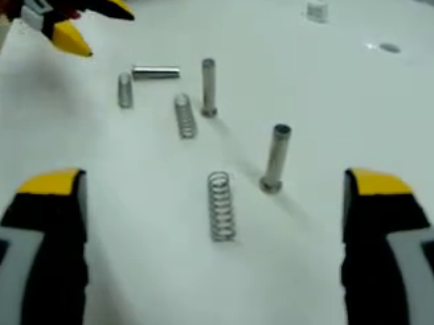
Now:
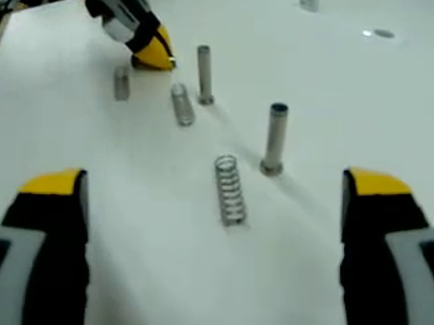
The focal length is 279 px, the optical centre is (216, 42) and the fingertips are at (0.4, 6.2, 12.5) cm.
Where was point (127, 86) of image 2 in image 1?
[131, 93]
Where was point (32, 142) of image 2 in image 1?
[33, 145]
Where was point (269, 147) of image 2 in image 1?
[269, 166]
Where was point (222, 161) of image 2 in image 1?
[215, 177]
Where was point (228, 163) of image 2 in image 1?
[220, 179]
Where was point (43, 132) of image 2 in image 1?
[44, 136]
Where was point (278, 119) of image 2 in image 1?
[280, 141]
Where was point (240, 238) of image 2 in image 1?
[232, 254]
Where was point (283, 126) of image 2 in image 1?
[285, 147]
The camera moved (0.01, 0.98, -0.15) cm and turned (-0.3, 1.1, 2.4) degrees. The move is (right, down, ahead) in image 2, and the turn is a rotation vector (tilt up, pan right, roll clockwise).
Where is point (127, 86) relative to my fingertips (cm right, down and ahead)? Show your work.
Match in image 1: (131, 93)
Lens distortion: small
Without the rotation = (131, 93) rotated by (0.3, -1.1, -2.4) degrees = (127, 95)
Shift in y = 95 - 86 = 9 px, too small to triangulate
Estimated depth ~ 29.1 cm
Right of the camera ~ -9.7 cm
Down from the camera ~ 4.8 cm
From the fingertips = (right, down, depth) - fingertips = (-9.7, 4.8, 29.1) - (0.4, 6.2, 12.5) = (-10.1, -1.4, 16.6) cm
Between the fingers? no
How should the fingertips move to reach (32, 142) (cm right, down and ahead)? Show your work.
Match in image 1: (33, 145)
Lens distortion: too large to triangulate
Estimated depth ~ 20.4 cm
Right of the camera ~ -16.9 cm
Down from the camera ~ 9.2 cm
From the fingertips = (right, down, depth) - fingertips = (-16.9, 9.2, 20.4) - (0.4, 6.2, 12.5) = (-17.3, 3.0, 7.9) cm
Between the fingers? no
